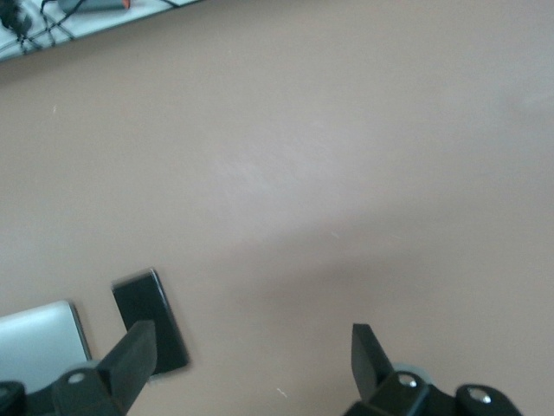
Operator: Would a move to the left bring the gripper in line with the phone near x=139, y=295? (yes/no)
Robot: Yes.
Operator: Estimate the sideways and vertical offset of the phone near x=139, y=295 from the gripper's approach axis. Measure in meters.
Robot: Left: 0.198 m, then down: 0.110 m.
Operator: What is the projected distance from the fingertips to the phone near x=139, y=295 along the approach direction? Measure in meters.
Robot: Roughly 0.334 m.
